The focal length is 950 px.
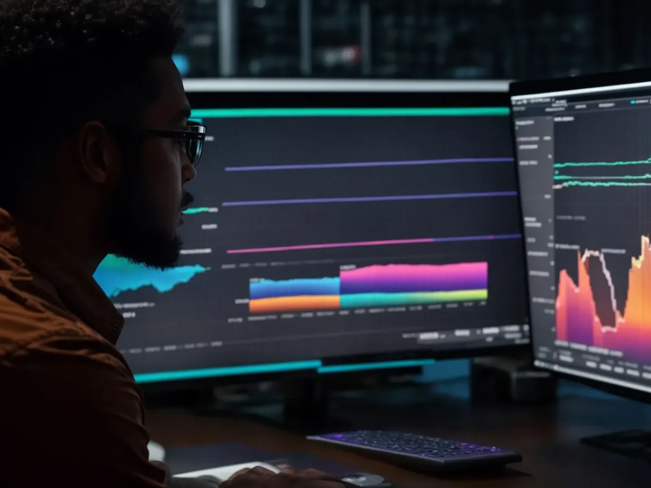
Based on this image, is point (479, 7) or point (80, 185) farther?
point (479, 7)

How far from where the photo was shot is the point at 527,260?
163 centimetres

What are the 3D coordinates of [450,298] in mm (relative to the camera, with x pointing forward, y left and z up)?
(1675, -220, -97)

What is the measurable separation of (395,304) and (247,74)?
18.2 inches

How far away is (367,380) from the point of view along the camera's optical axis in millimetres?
1766

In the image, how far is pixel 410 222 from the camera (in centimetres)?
166

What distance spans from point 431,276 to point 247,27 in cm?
163

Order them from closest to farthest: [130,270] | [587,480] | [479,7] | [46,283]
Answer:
[46,283] < [587,480] < [130,270] < [479,7]

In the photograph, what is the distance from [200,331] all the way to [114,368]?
0.69m

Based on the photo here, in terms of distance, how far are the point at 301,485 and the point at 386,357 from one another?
64cm

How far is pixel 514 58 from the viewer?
3.06m

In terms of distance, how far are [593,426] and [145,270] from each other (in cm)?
77

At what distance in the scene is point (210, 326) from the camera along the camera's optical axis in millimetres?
1541

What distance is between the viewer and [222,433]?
1.52 meters

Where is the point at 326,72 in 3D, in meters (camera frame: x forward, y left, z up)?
(1.73, 0.00, 0.31)

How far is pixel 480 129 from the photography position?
170 cm

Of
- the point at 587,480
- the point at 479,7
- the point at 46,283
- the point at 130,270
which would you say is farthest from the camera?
the point at 479,7

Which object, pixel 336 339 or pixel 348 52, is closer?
pixel 336 339

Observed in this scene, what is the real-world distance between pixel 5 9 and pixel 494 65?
2.31 meters

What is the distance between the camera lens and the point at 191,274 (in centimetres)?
153

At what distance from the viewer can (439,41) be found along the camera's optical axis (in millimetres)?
3142

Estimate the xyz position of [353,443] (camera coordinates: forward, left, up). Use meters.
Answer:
(1.38, -0.04, -0.29)

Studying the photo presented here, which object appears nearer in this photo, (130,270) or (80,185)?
(80,185)
